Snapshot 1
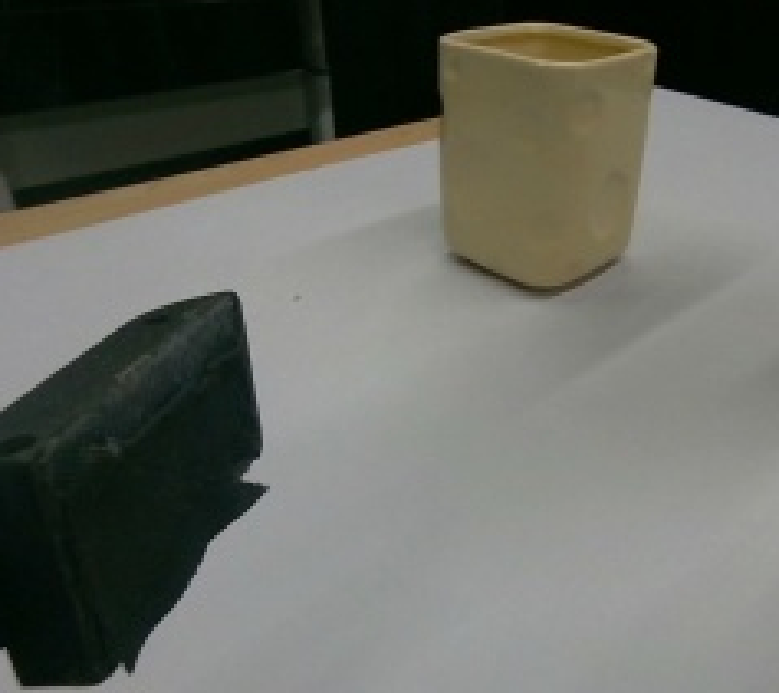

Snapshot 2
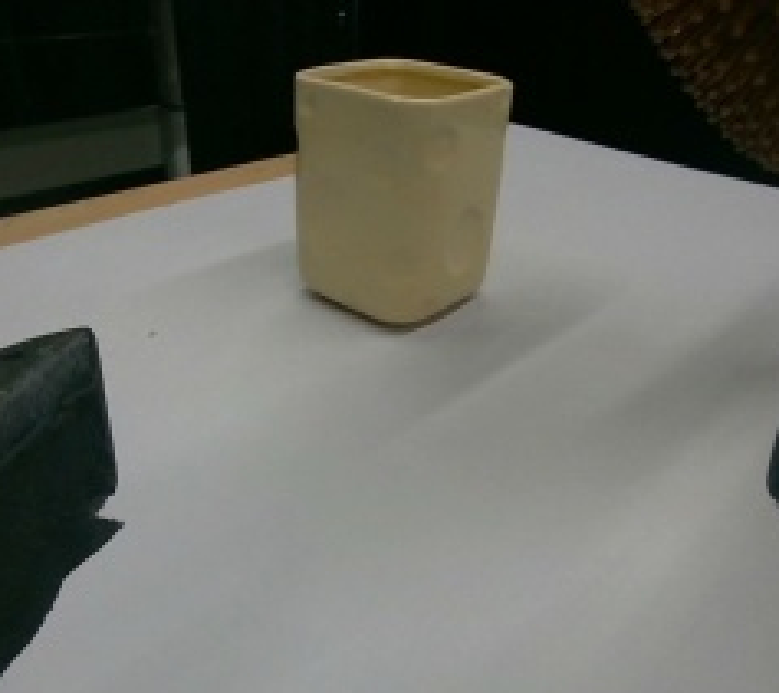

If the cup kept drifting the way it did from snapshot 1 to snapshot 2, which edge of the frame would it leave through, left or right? left
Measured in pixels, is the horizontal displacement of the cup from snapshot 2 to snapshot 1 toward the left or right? right
